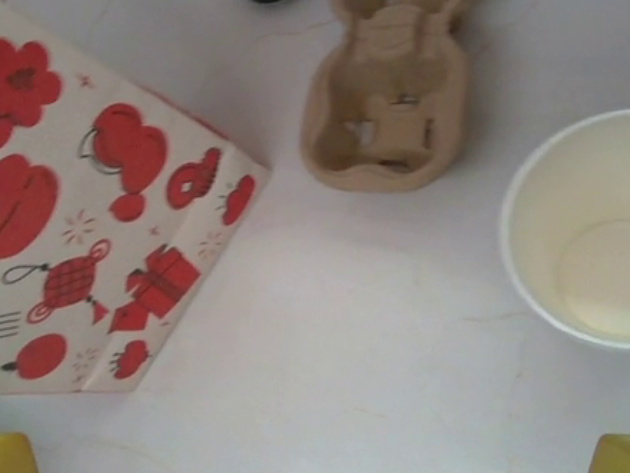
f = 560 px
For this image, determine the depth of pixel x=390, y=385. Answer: 0.352 m.
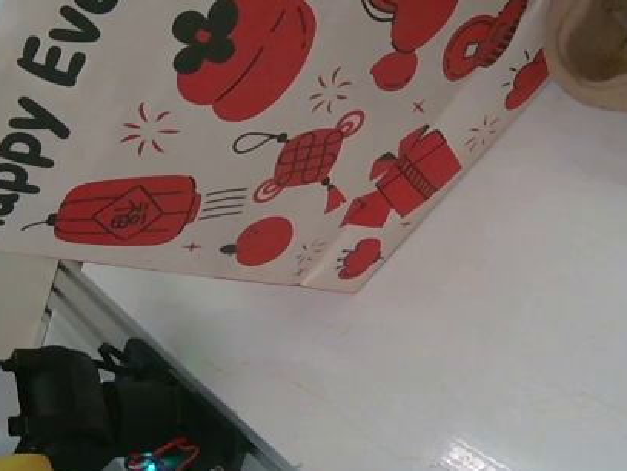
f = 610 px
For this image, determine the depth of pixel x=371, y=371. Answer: 0.393 m.
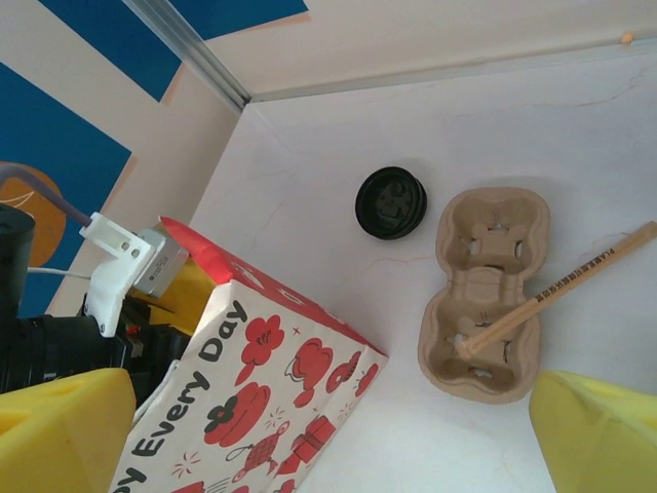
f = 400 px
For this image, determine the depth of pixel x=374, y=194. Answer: 0.528 m.
